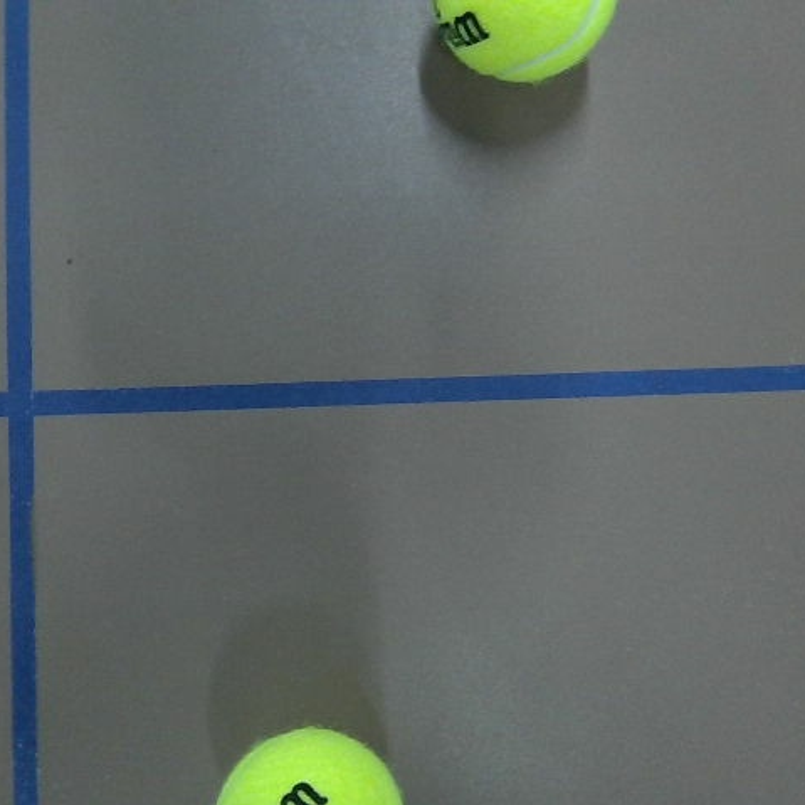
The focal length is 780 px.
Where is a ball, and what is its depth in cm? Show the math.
Location: (513, 41)
Edge pixels: (444, 41), (597, 41)
Apparent span = 597 - 444 = 153 px
Actual span: about 5.4 cm
Distance = focal length * actual span / apparent span = 780 * 5.4 / 153 = 27.5 cm
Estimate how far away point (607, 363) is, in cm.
31.3
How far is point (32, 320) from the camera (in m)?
0.313
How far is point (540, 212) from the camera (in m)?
0.315
